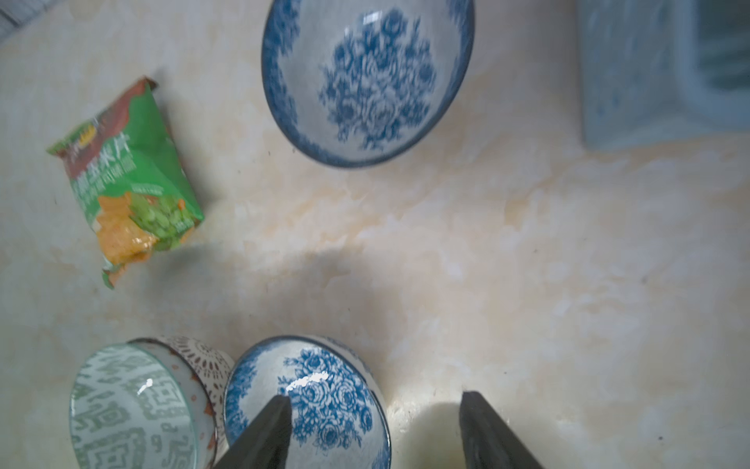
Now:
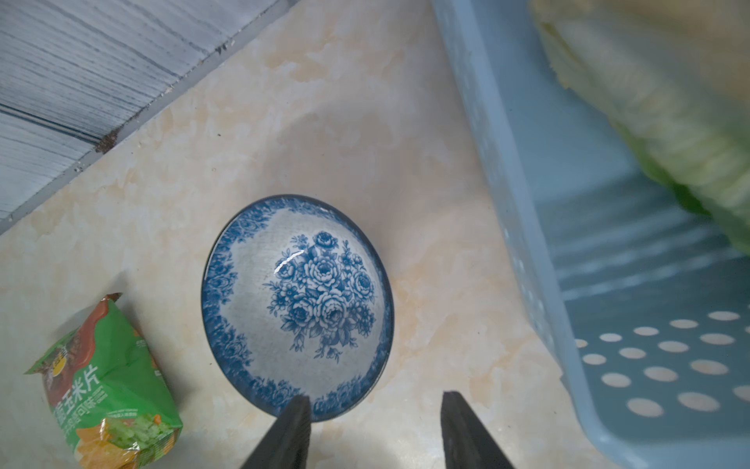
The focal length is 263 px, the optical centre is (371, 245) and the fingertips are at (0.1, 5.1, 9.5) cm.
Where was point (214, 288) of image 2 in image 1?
[278, 30]
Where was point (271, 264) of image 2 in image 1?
[330, 44]
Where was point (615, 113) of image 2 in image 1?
out of view
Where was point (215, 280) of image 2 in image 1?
[281, 21]
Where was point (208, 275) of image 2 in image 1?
[271, 13]
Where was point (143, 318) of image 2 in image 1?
[175, 119]
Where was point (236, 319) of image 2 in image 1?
[289, 80]
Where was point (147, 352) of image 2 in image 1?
[175, 153]
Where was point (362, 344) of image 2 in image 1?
[409, 134]
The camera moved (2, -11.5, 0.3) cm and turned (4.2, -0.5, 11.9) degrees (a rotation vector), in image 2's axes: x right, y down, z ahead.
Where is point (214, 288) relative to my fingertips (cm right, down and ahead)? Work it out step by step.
Same point in image 1: (278, 30)
Lens distortion: small, but non-square pixels can throw off triangulation
Depth ≈ 15.9 cm
Right of the camera ≈ -9.5 cm
Down from the camera ≈ 2.4 cm
From the fingertips = (right, down, depth) − fingertips = (-9.5, 2.4, 15.9) − (0.1, 5.1, 9.5) = (-9.6, -2.7, 6.4) cm
Is that point where the fingertips would close? no
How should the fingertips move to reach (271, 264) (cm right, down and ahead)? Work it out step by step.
Same point in image 1: (330, 44)
Lens distortion: small, but non-square pixels can throw off triangulation
Depth ≈ 17.6 cm
Right of the camera = (x − centre x) × depth ÷ focal length = (271 − 371) × 17.6 ÷ 263 = -6.7 cm
Down from the camera = (y − centre y) × depth ÷ focal length = (264 − 245) × 17.6 ÷ 263 = 1.3 cm
From the fingertips = (right, down, depth) − fingertips = (-6.7, 1.3, 17.6) − (0.1, 5.1, 9.5) = (-6.8, -3.8, 8.1) cm
Is that point where the fingertips would close? no
